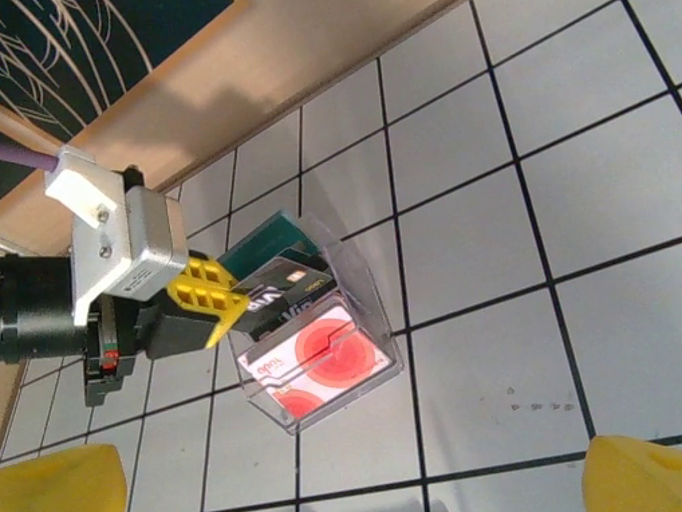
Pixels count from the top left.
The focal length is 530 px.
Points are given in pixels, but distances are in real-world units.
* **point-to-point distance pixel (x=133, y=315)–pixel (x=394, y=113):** 30 centimetres
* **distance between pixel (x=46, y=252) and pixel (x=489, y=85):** 75 centimetres
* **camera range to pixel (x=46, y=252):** 85 centimetres
